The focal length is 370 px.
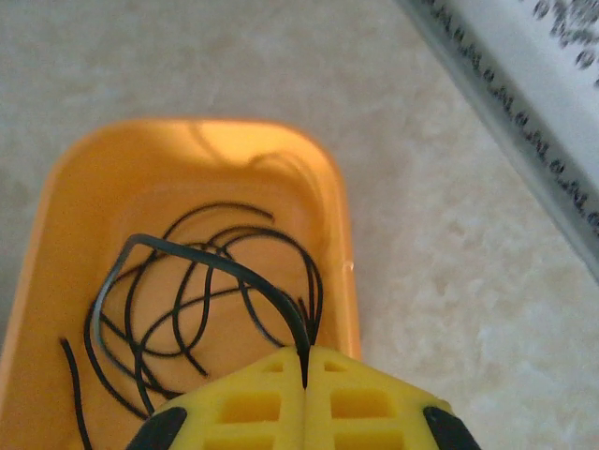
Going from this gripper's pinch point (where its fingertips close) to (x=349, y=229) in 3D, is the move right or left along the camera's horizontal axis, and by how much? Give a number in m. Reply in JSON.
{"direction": "right", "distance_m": 0.027}

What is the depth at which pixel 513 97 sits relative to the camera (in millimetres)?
373

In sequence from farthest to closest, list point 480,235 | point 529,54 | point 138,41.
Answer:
1. point 529,54
2. point 138,41
3. point 480,235

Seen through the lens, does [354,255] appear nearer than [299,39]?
Yes

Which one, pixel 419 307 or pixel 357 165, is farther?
pixel 357 165

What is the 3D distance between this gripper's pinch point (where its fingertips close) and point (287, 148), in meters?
0.16

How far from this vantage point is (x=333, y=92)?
12.50 inches

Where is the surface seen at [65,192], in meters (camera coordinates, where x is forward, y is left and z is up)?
(0.202, 0.130, 0.020)

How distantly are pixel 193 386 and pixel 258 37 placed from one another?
0.29m

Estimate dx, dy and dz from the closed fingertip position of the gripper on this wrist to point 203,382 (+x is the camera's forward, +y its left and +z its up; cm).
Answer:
(13.0, 5.9, -5.8)

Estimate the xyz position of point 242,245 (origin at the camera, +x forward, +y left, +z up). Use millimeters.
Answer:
(257, 40, -11)

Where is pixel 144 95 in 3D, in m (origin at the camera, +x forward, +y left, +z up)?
(0.298, 0.127, 0.109)

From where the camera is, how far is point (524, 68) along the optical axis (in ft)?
1.15

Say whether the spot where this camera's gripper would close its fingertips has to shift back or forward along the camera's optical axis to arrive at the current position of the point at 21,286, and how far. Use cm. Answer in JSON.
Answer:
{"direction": "forward", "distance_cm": 8.2}

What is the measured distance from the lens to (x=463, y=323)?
0.26 meters

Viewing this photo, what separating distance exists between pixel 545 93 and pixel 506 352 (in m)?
0.25

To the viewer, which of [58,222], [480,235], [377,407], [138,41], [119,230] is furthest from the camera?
[138,41]

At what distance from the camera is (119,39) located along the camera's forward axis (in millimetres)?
316

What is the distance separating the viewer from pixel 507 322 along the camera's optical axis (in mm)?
259

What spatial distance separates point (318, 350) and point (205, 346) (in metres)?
0.16

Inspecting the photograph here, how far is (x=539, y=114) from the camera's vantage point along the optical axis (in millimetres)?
353

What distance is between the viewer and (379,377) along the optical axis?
7.4 centimetres

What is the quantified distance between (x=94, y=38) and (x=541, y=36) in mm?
393

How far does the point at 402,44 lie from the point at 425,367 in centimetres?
28.5

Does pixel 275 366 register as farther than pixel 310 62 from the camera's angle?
No

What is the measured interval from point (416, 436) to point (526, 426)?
0.24m

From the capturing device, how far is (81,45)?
1.018 feet
